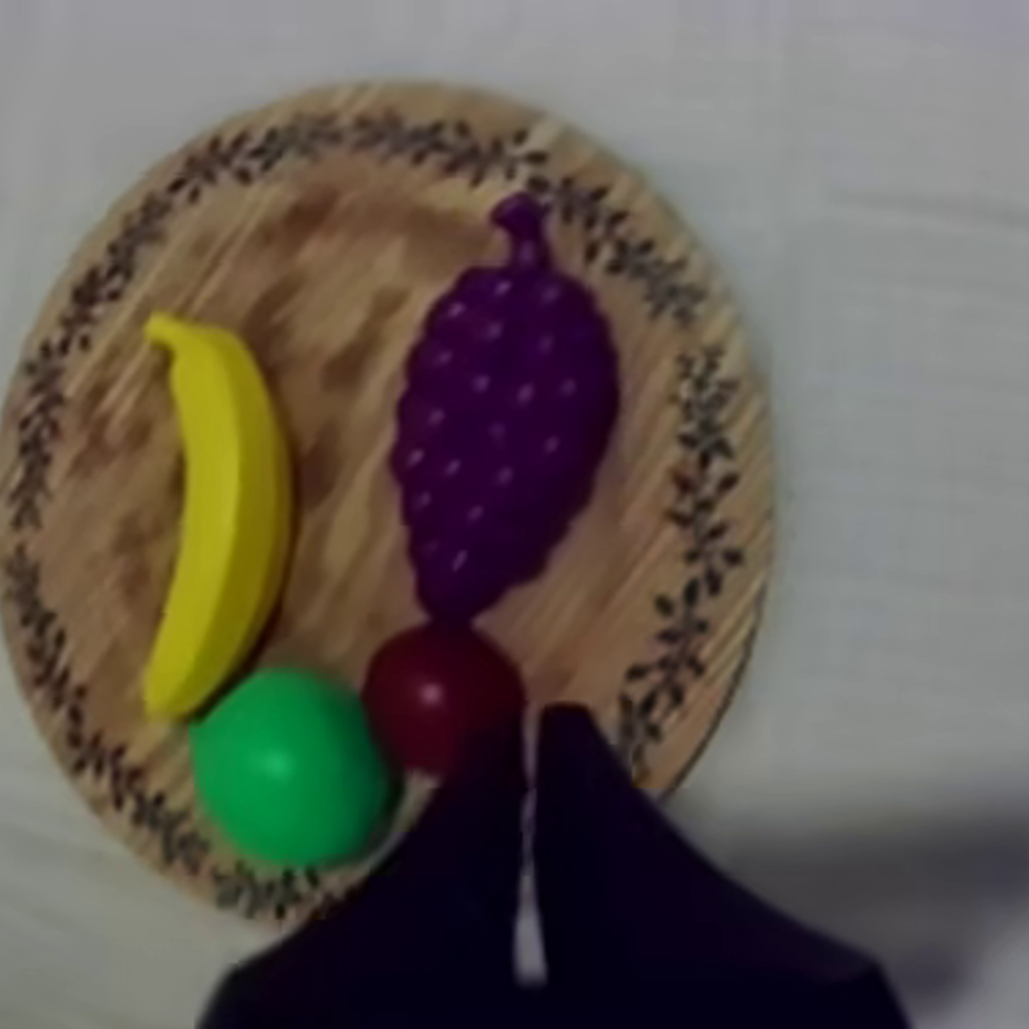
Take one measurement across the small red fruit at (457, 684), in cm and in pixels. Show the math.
True size ≈ 4.8 cm
Endpoints: (391, 750), (496, 646)
Apparent size = √((496 − 391)² + (750 − 646)²) = 148 px
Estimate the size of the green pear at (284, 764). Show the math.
True size ≈ 7.0 cm
Endpoints: (241, 681), (338, 865)
Apparent size = √((338 − 241)² + (865 − 681)²) = 208 px
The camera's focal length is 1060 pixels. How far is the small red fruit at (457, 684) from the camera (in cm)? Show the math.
Depth = focal length × true size / apparent size = 1060 × 4.8 / 148 = 34.4 cm
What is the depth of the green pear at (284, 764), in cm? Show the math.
Depth = focal length × true size / apparent size = 1060 × 7.0 / 208 = 35.7 cm
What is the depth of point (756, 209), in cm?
35.7
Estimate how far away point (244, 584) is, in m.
0.373
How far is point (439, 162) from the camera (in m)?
0.385
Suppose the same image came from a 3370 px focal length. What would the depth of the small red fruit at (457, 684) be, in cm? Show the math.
Depth = focal length × true size / apparent size = 3370 × 4.8 / 148 = 109.3 cm
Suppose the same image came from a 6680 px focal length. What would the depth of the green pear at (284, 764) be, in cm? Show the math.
Depth = focal length × true size / apparent size = 6680 × 7.0 / 208 = 224.8 cm
